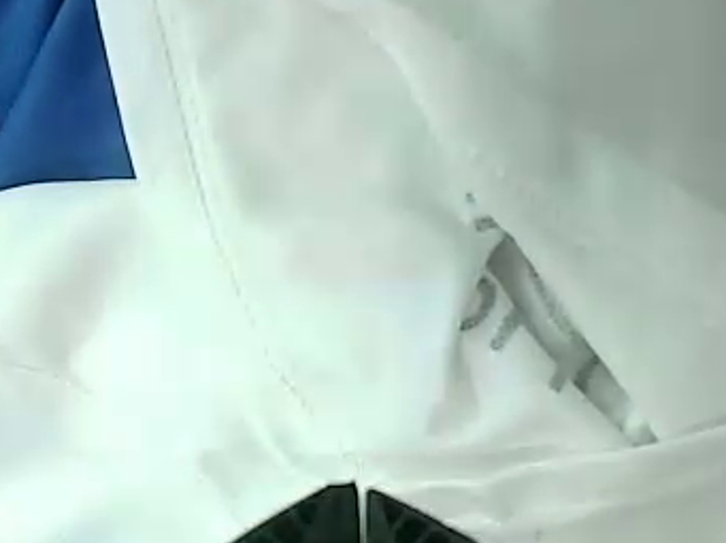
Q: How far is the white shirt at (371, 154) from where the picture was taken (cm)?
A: 19.2 centimetres.
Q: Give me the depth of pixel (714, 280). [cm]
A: 17.6 centimetres.
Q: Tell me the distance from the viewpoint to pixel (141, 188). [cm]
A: 20.0 centimetres.
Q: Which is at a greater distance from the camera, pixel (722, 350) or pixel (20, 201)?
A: Pixel (20, 201).
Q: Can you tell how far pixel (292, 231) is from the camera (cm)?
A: 19.1 centimetres.
